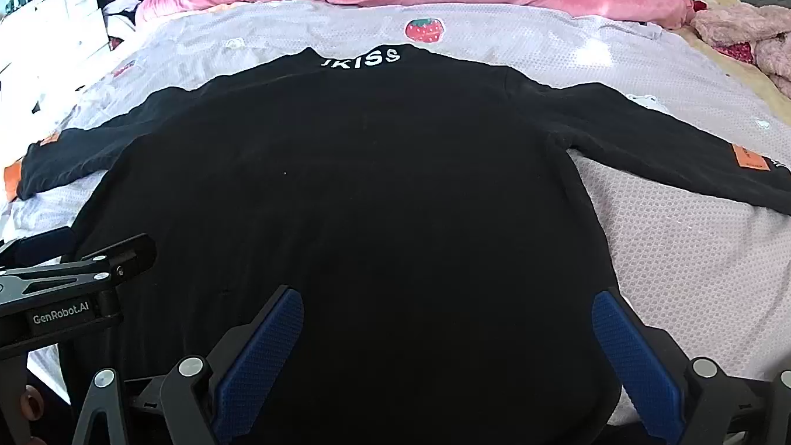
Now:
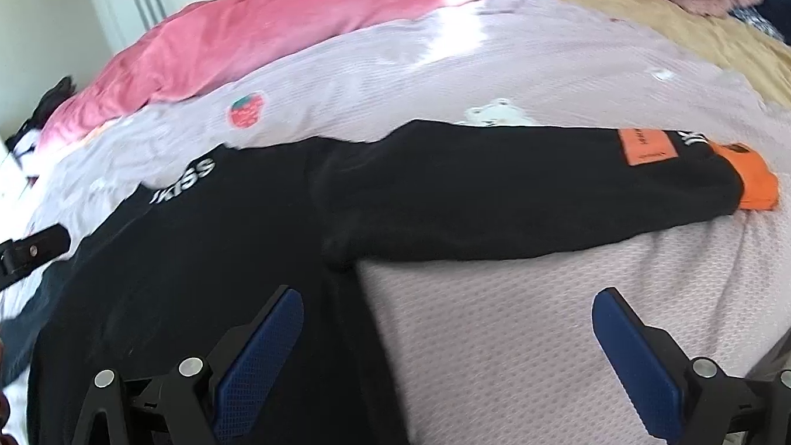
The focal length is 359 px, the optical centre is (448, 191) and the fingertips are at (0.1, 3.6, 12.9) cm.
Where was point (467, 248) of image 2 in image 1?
[650, 167]
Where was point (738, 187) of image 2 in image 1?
out of view
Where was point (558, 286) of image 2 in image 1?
[705, 210]
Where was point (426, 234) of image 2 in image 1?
[621, 150]
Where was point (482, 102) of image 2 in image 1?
[637, 93]
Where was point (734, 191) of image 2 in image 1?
out of view
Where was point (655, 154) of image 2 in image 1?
[755, 164]
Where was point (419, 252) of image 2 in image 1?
[618, 158]
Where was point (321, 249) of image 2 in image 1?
[547, 134]
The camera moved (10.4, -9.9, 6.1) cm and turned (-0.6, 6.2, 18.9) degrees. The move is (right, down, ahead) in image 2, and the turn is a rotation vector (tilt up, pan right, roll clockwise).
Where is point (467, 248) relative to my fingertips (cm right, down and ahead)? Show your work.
In image 1: (650, 167)
Lens distortion: too large to triangulate
Depth by eye ~ 19.9 cm
Right of the camera = (x - centre x) * depth / focal length = (467 - 448) * 19.9 / 359 = 1.1 cm
Down from the camera = (y - centre y) * depth / focal length = (248 - 191) * 19.9 / 359 = 3.2 cm
From the fingertips = (right, down, depth) - fingertips = (1.1, 3.2, 19.9) - (0.1, 3.6, 12.9) = (1.0, -0.4, 7.0) cm
Is that point where the fingertips would close? no
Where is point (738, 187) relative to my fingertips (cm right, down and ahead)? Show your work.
In image 1: out of view, so can't triangulate
Depth by eye ~ 18.8 cm
Right of the camera ~ 20.1 cm
Down from the camera ~ -0.3 cm
From the fingertips = (right, down, depth) - fingertips = (20.1, -0.3, 18.8) - (0.1, 3.6, 12.9) = (20.0, -3.9, 5.9) cm
Is that point where the fingertips would close? no
